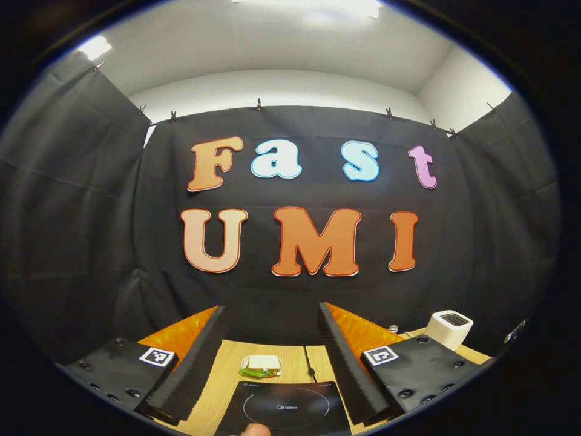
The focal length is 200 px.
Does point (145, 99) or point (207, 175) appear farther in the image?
point (145, 99)

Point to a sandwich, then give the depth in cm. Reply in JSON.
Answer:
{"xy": [261, 366], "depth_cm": 47.9}

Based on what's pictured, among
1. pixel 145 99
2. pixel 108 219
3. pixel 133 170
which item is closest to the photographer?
pixel 108 219

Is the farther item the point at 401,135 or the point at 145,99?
the point at 145,99

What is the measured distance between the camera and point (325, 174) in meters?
0.835

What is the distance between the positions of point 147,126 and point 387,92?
2049 mm

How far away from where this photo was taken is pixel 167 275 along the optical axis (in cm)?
76.1

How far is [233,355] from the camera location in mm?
570

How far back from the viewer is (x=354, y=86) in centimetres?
125.9

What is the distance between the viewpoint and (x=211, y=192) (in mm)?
823

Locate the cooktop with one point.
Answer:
(283, 409)

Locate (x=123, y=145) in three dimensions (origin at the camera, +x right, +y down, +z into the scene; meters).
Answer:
(-0.905, -0.471, 0.699)

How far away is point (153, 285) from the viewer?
0.702 m

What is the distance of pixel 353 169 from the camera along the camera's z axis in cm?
83.9

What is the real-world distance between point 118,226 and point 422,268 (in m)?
1.454

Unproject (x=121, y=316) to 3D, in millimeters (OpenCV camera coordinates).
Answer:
(-718, 500, 490)

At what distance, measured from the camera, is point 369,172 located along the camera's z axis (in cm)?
83.4

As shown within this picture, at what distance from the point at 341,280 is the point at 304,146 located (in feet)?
2.318

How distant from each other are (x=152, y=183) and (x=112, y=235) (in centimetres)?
37.9
